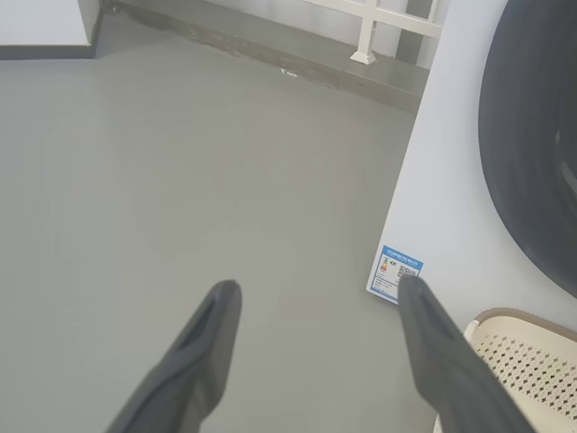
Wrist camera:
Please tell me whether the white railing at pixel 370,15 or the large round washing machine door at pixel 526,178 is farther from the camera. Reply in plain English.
The white railing is more distant.

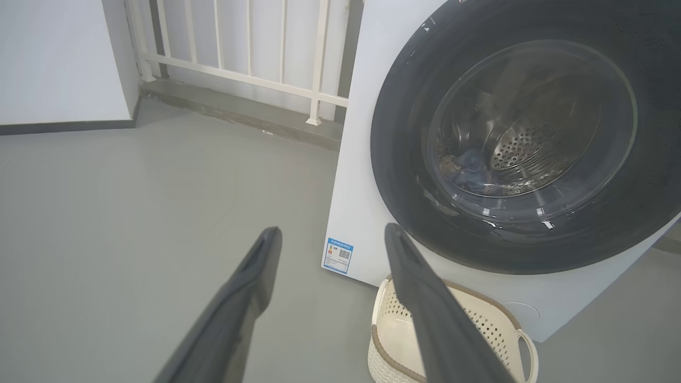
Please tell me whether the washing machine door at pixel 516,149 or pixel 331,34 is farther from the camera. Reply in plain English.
Pixel 331,34 is more distant.

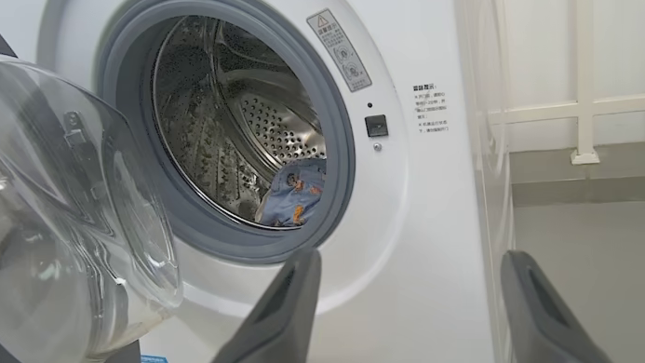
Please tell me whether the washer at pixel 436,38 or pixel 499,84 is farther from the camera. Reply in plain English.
Pixel 499,84 is more distant.

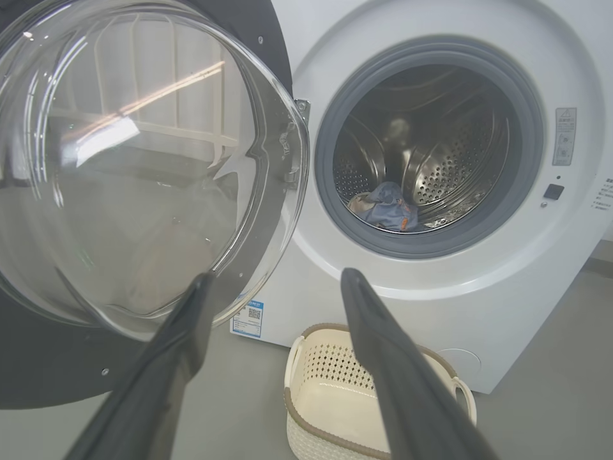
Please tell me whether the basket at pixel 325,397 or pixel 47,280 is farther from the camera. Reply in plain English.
The basket at pixel 325,397 is more distant.

